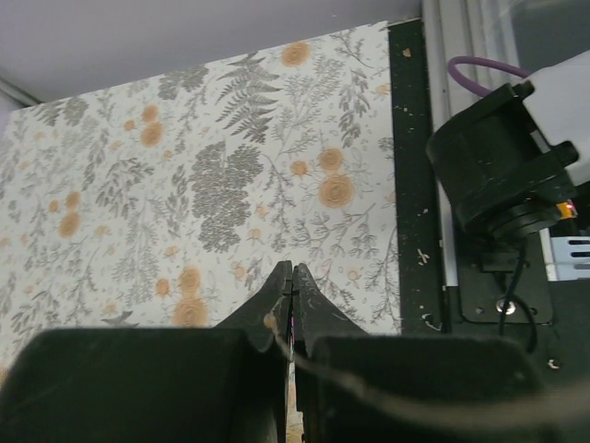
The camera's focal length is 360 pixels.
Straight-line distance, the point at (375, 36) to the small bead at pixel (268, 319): 46 cm.
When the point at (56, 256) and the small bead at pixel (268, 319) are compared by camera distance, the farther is the point at (56, 256).
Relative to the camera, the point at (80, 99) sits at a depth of 62 cm.
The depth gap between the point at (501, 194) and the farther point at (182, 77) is 34 cm.
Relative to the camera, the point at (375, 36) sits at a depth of 45 cm.
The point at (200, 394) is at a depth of 3 cm.
